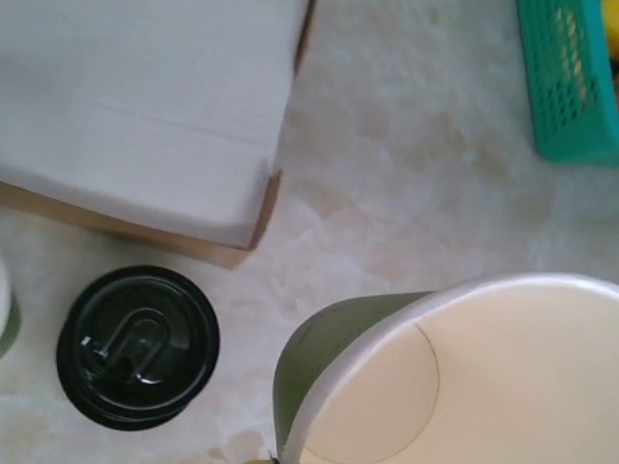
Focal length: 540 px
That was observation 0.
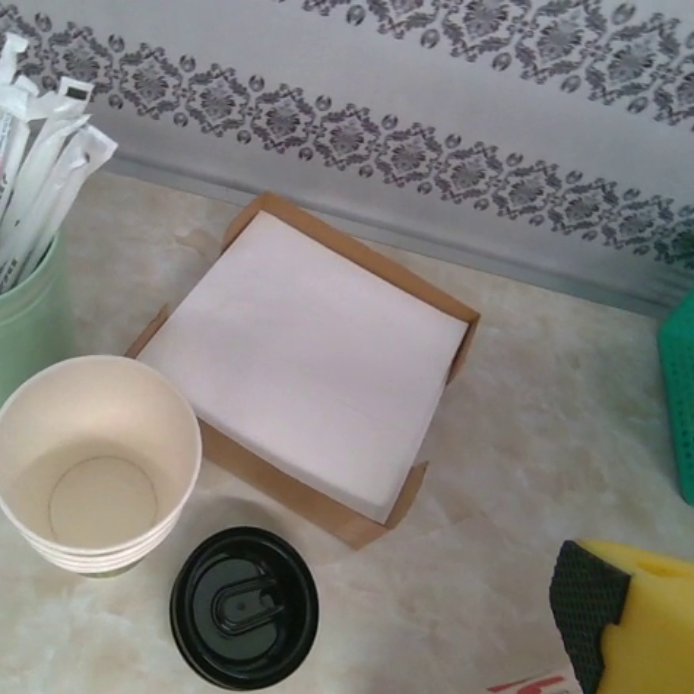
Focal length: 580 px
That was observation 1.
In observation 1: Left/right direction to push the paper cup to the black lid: right.
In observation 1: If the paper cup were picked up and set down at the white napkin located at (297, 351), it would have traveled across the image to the right.
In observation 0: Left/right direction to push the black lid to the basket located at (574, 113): right.
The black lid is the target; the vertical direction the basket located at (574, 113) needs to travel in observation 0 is down.
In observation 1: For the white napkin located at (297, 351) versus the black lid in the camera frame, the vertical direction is up.
